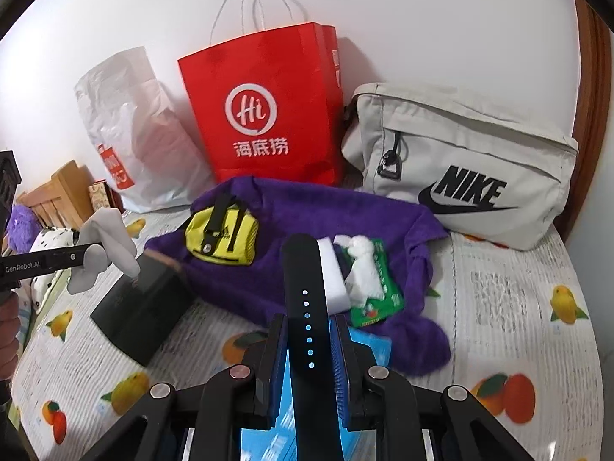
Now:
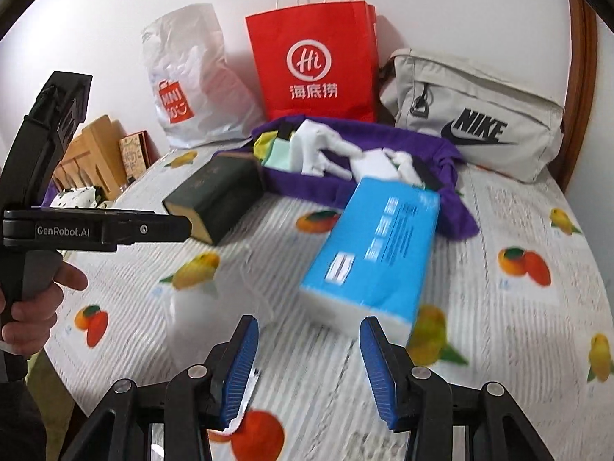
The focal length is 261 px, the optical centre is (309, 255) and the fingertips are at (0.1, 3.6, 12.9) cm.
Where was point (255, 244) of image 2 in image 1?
[182, 370]
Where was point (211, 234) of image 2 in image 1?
[140, 354]
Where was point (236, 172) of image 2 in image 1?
[157, 283]
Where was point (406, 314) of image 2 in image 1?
out of view
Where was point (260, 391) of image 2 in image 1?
out of view
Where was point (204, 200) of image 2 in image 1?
[126, 317]
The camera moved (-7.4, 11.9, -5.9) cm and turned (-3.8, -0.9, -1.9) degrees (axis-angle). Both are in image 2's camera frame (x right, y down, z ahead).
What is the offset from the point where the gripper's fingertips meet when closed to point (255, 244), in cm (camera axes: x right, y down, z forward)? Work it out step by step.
Same point in image 1: (182, 370)
Lens distortion: too large to triangulate
Estimated depth ≈ 30.6 cm
Right of the camera = (x - centre x) · depth / focal length = (255 - 309) · 30.6 / 261 = -6.3 cm
Down from the camera = (y - centre y) · depth / focal length = (244 - 255) · 30.6 / 261 = -1.3 cm
Offset = (right, down, depth) - fingertips = (-6.3, -1.3, 30.6) - (0.1, 3.6, 12.9) = (-6.4, -4.9, 17.7) cm
Would the fingertips close on that exact spot? no
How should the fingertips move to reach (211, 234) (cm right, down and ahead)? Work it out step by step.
Same point in image 1: (140, 354)
Lens distortion: too large to triangulate
Estimated depth ≈ 29.5 cm
Right of the camera ≈ -11.7 cm
Down from the camera ≈ -2.5 cm
Offset = (right, down, depth) - fingertips = (-11.7, -2.5, 29.5) - (0.1, 3.6, 12.9) = (-11.8, -6.1, 16.6) cm
Would the fingertips close on that exact spot? no
